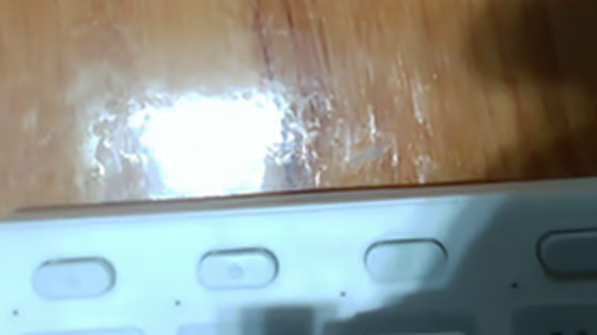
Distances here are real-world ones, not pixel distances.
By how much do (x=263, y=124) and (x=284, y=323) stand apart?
6.0cm

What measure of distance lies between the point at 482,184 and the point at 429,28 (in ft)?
0.154

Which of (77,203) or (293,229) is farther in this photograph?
(77,203)

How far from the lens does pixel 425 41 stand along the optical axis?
0.269 metres

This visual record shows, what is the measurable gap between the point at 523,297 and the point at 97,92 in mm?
129

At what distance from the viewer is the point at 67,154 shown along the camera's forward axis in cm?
27.3

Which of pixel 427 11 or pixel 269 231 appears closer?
pixel 269 231

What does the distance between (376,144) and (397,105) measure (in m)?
0.012

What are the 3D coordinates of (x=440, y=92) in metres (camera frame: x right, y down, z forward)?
(0.039, -0.021, 0.269)

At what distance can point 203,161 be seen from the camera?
0.272 meters

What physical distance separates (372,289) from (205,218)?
0.148 ft

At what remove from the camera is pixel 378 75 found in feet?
0.885

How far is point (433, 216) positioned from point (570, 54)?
2.62 inches

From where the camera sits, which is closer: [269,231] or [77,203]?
[269,231]

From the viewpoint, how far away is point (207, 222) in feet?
0.791

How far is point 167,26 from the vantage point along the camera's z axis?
27.1cm

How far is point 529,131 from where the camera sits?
0.269 metres

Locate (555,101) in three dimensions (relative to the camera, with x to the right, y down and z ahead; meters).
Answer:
(0.071, -0.018, 0.269)

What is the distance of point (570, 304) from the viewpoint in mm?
238

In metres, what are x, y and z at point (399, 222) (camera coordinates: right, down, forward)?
(0.025, 0.014, 0.239)

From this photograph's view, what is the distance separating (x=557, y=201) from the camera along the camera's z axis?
23.7 centimetres
